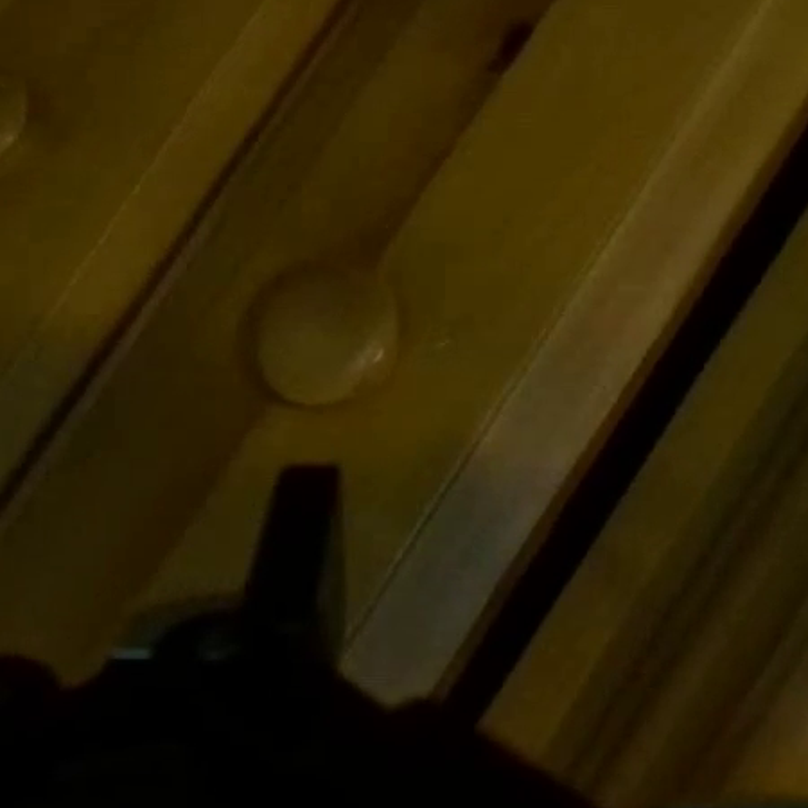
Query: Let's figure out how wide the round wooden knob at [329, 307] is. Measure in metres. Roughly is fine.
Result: 0.04 metres
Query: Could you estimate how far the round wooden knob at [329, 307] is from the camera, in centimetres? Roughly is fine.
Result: 38 centimetres
